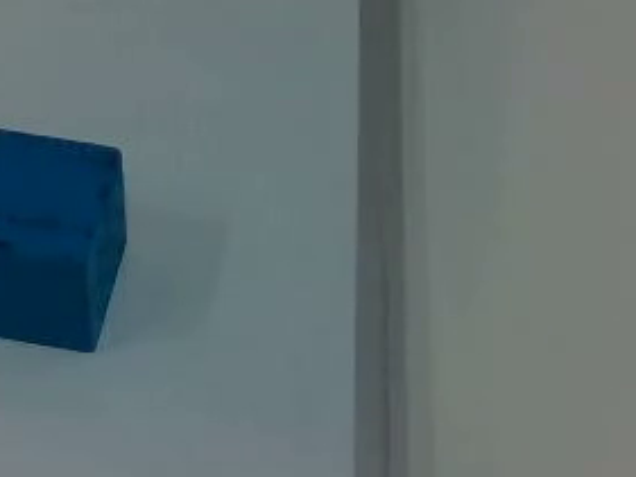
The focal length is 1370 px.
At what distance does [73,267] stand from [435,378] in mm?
128

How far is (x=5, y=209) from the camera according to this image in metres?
0.424

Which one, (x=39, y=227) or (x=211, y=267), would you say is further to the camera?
(x=211, y=267)

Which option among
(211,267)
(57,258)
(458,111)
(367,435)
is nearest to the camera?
(57,258)

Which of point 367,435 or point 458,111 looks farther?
point 458,111

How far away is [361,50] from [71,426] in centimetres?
20.7

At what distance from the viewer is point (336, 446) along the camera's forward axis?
0.439 meters

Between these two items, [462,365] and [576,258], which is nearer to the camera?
[462,365]

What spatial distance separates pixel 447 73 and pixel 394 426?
172 mm

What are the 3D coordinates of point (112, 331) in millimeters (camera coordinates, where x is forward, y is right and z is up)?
(462, -70, -31)

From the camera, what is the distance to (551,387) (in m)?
0.465

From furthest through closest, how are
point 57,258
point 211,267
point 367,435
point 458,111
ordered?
1. point 458,111
2. point 211,267
3. point 367,435
4. point 57,258

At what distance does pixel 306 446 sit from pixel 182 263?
3.34 inches

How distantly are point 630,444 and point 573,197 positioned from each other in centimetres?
10.6

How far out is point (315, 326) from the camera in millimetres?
468

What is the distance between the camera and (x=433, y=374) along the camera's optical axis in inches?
18.29

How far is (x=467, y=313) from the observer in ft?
1.582

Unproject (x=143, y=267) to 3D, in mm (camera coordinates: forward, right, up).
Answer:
(480, -61, -10)

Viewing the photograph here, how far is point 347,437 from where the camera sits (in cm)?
44.1

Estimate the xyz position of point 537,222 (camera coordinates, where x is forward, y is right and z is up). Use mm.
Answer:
(511, 79, 6)

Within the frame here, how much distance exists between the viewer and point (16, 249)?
0.416 m

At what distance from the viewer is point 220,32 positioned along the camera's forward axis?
562 millimetres

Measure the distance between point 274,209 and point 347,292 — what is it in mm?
45
